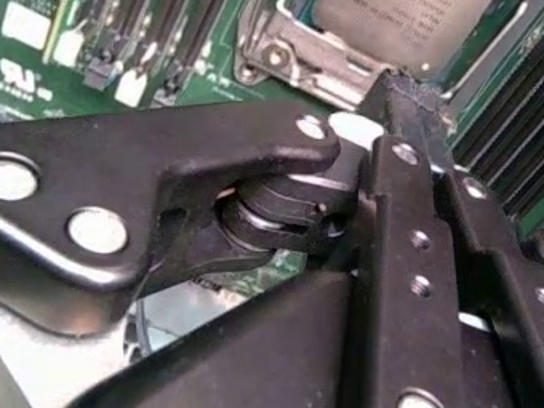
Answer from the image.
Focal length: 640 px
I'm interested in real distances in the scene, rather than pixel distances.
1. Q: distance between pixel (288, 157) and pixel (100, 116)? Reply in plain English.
Approximately 3.0 cm.
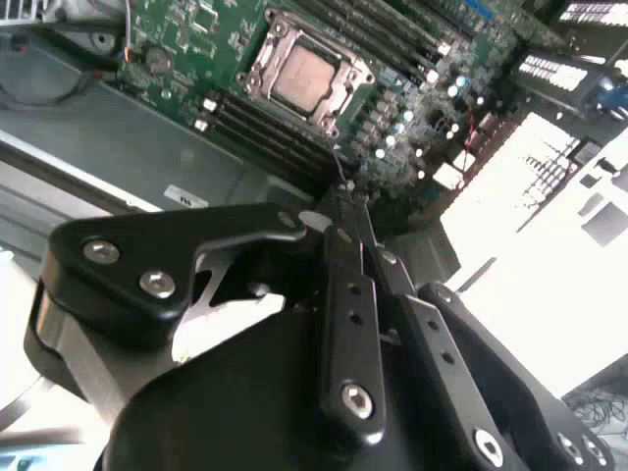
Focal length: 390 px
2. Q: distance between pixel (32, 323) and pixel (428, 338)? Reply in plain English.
Approximately 8.3 cm.
